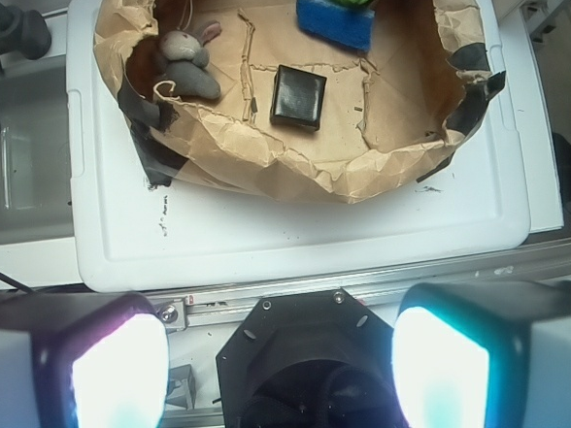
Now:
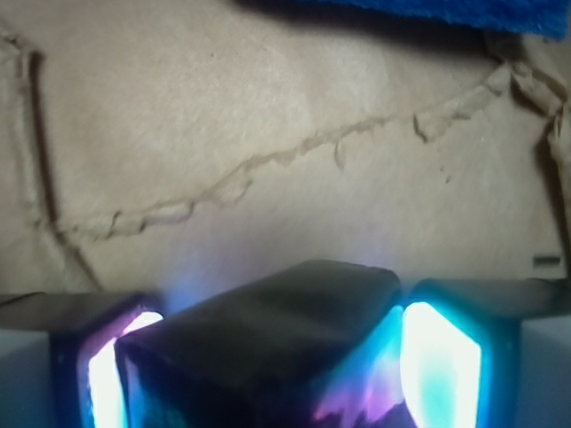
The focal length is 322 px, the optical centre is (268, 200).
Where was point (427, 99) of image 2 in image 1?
[337, 62]
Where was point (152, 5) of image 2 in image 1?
[282, 25]
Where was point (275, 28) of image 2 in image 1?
[307, 38]
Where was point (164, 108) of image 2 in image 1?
[278, 48]
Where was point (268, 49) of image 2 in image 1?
[304, 42]
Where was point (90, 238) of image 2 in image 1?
[254, 69]
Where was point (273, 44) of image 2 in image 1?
[305, 41]
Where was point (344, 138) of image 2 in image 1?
[315, 65]
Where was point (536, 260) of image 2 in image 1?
[355, 108]
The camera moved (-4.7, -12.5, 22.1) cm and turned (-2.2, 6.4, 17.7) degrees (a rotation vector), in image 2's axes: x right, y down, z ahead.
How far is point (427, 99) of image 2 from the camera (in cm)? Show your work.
Same point in image 1: (337, 62)
Lens distortion: small
Corrected for the turn = (337, 62) rotated by (2.2, -6.4, -17.7) degrees = (254, 40)
Shift in x = 254 − 427 = -173 px
Pixels from centre = 254 − 268 = -14 px
Depth = (focal length × move right − pixels from centre × move ahead) ÷ shift = (322 × (-4.7) − (-14) × 22.1) ÷ (-173) = (-1513.4 − (-309.4)) ÷ (-173) = -1204 ÷ (-173) = 7.0 cm
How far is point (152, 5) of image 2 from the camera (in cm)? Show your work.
Same point in image 1: (282, 25)
Lens distortion: too large to triangulate
Depth by eye ≈ 6.5 cm
